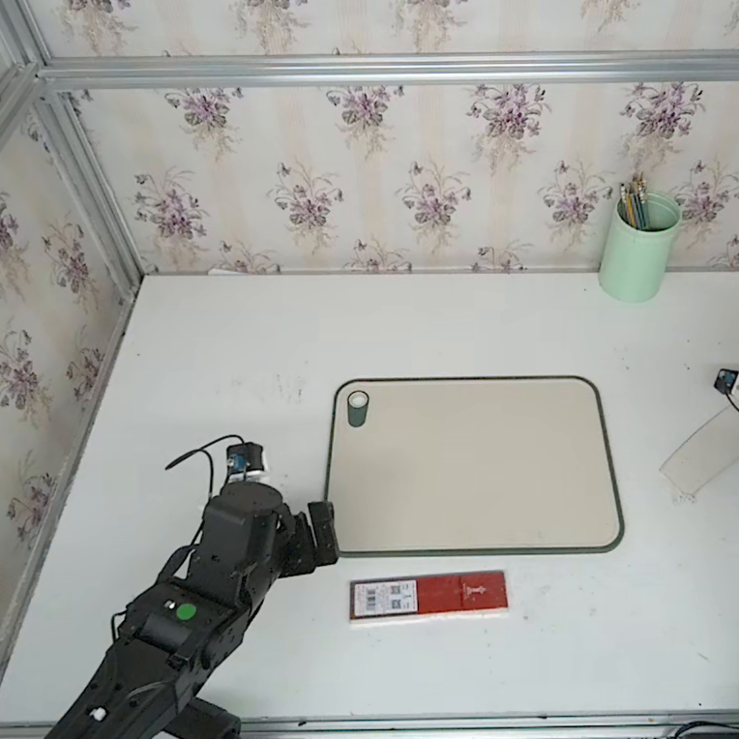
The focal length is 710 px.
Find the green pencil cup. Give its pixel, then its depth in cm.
(634, 265), 114.4 cm
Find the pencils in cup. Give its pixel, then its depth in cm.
(632, 205), 111.0 cm
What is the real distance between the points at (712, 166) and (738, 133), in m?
0.066
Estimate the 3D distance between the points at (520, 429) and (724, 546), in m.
0.307
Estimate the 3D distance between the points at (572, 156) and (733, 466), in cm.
52.6
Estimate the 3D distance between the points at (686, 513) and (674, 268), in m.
0.462
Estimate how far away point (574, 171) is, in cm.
113.3
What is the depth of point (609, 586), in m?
0.885
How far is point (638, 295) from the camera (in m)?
1.203
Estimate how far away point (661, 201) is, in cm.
115.0
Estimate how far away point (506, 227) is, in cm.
120.6
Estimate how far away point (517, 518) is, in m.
0.946
